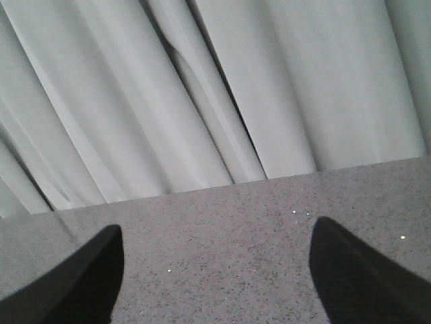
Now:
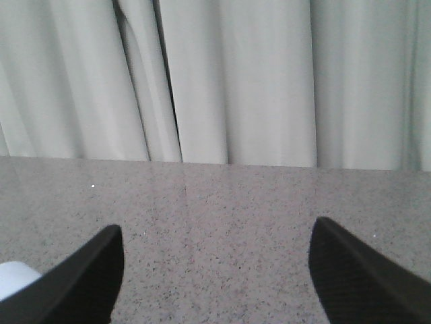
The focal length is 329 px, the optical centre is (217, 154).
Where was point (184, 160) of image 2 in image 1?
[269, 177]
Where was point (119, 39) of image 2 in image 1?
[175, 73]
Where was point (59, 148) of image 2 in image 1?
[147, 188]
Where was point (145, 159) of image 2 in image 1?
[228, 183]
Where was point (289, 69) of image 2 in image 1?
[369, 55]
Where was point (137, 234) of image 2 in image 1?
[246, 282]
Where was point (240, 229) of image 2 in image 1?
hidden
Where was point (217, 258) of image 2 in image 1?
hidden
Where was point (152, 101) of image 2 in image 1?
[222, 126]
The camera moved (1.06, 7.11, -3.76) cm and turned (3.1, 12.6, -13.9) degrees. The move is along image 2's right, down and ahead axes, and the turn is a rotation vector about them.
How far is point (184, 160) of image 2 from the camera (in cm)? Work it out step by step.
In image 1: (269, 177)
Lens distortion: small
With the camera's turn undone = (269, 177) rotated by (-3.1, -12.6, 13.9) degrees = (188, 198)
Parallax in y = 198 - 160 = 38 px
Pixels from centre = 198 - 154 = 44 px
Depth = (focal length * move down - pixels from centre * move ahead) / parallax = (329 * 7.11 - 44 * (-3.76)) / 38 = (2339.19 - (-165.44)) / 38 = 2504.63 / 38 = 65.9 cm
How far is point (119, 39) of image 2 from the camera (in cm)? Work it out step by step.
In image 1: (175, 73)
Lens distortion: small
With the camera's turn undone = (175, 73) rotated by (-3.1, -12.6, 13.9) degrees = (120, 71)
Parallax in y = 71 - 39 = 32 px
Pixels from centre = 71 - 154 = -83 px
Depth = (focal length * move down - pixels from centre * move ahead) / parallax = (329 * 7.11 - (-83) * (-3.76)) / 32 = (2339.19 - 312.08) / 32 = 2027.11 / 32 = 63.3 cm
